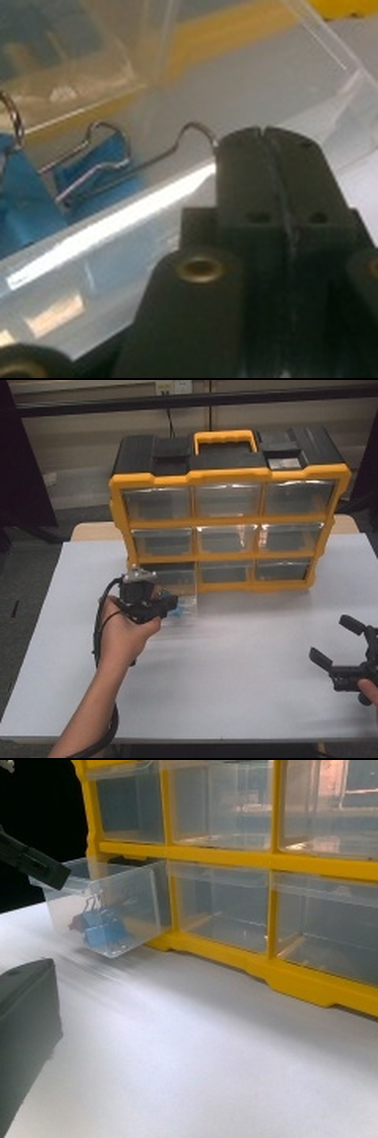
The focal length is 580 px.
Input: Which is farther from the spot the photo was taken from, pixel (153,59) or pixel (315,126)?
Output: pixel (153,59)
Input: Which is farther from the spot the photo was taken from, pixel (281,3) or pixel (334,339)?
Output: pixel (281,3)
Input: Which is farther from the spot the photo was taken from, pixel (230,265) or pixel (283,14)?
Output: pixel (283,14)
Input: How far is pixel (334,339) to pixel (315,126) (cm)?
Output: 5.4
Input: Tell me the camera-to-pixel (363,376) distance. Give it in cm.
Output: 7.1
